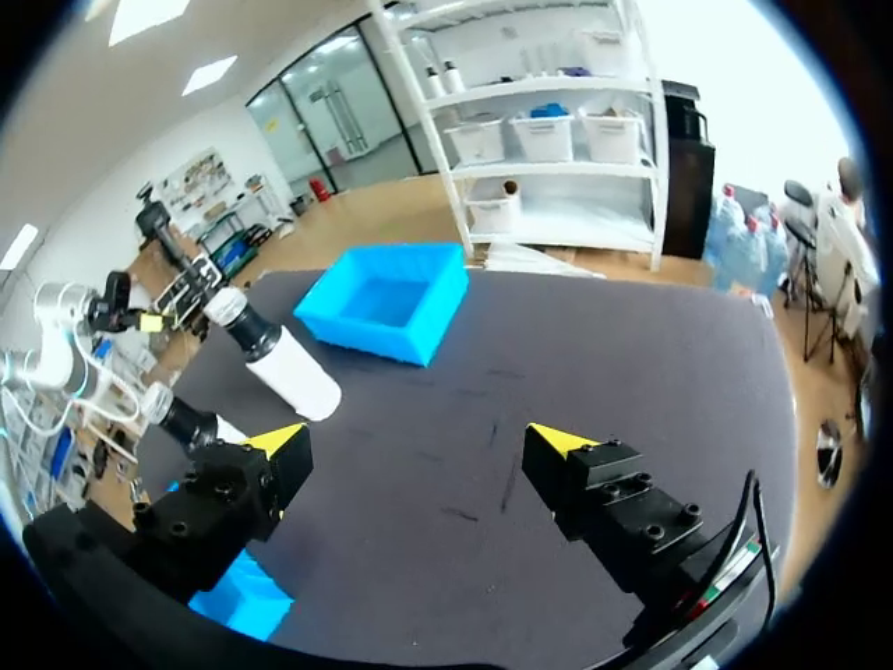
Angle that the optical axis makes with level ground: 46°
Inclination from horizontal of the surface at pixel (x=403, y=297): 2°
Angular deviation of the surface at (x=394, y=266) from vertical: 7°
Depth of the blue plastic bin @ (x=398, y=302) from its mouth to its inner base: 6.8 centimeters
